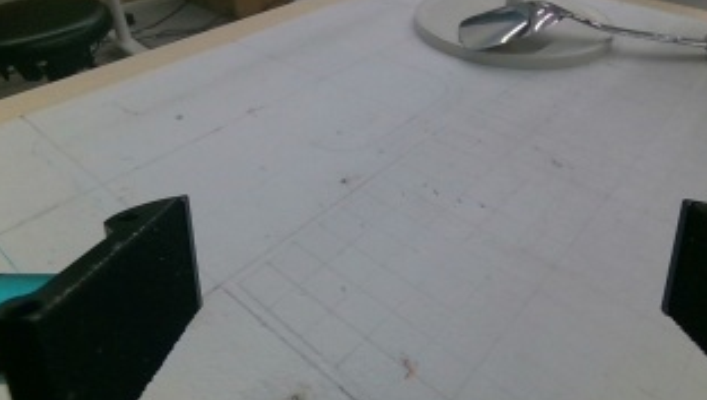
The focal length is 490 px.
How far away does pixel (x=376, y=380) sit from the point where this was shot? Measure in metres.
Its depth is about 0.215 metres.
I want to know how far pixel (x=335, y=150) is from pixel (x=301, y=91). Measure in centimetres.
Estimated: 9.6 centimetres.
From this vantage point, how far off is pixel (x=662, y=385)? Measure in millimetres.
Depth: 207 millimetres.
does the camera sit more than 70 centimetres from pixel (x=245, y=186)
no
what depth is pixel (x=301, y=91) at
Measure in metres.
Looks like 0.419 metres.
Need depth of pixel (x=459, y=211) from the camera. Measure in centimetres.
29.7 centimetres from the camera.
